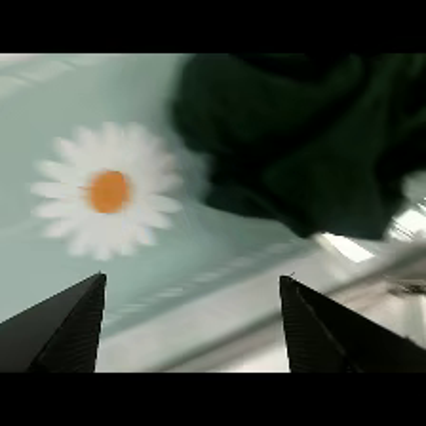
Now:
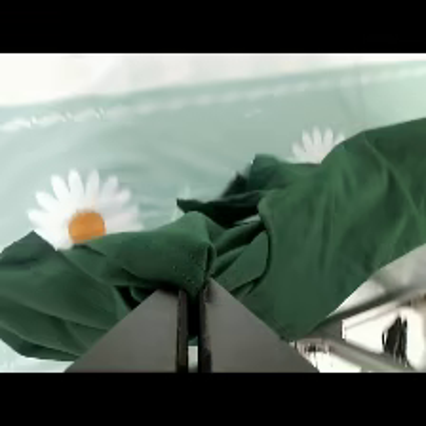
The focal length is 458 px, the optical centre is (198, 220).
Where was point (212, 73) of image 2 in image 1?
out of view
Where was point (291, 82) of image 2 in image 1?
out of view
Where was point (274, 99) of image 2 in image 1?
out of view
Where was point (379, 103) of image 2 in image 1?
out of view
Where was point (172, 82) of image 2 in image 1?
out of view
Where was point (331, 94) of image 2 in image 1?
out of view
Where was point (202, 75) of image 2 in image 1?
out of view
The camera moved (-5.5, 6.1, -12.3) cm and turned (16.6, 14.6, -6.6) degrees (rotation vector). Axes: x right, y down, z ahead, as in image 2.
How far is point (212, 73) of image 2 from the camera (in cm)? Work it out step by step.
Same point in image 1: out of view, so can't triangulate
Estimated depth ≈ 52.3 cm
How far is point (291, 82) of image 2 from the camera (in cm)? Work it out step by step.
Same point in image 1: out of view, so can't triangulate
Estimated depth ≈ 56.7 cm
